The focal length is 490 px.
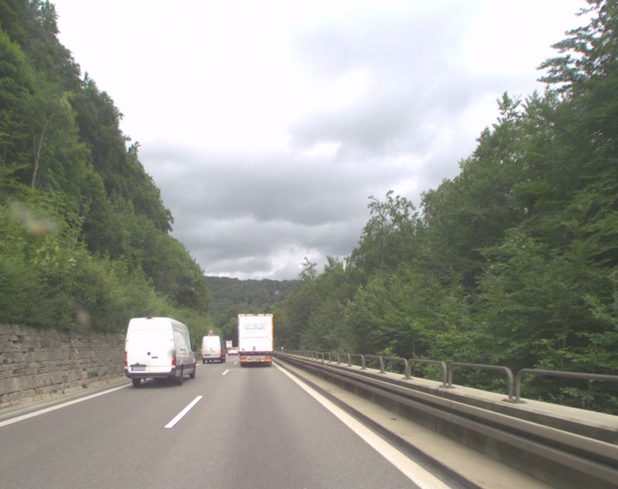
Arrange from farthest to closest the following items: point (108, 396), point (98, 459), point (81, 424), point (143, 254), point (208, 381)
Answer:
point (143, 254) → point (208, 381) → point (108, 396) → point (81, 424) → point (98, 459)

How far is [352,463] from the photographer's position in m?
6.14

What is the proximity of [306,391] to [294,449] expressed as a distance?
9200 mm

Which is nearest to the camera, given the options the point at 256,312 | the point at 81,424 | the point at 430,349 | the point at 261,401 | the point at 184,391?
the point at 81,424

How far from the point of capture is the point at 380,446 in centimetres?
718

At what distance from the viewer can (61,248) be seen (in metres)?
18.3

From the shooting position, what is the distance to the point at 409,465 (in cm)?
602

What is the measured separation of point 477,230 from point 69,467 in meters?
29.3

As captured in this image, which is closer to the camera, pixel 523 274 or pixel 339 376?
pixel 523 274

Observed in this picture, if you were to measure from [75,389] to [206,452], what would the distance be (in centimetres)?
1171

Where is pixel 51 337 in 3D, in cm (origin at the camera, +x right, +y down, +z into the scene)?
(-868, 301, 1554)

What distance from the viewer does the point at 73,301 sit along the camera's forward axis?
718 inches

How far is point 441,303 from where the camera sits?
2625 centimetres

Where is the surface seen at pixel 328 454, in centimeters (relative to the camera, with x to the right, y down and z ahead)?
(27, 288, 661)

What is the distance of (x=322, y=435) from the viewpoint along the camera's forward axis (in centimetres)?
802

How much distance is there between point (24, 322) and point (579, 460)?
1469cm

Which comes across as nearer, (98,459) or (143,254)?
(98,459)

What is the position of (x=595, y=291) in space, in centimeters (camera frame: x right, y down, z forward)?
(754, 135, 1418)

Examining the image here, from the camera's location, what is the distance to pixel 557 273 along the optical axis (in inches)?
630

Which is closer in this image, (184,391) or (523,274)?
(523,274)

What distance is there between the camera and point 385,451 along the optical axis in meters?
6.79

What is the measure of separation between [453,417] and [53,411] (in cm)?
946

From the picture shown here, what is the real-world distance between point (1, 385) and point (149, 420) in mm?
4868
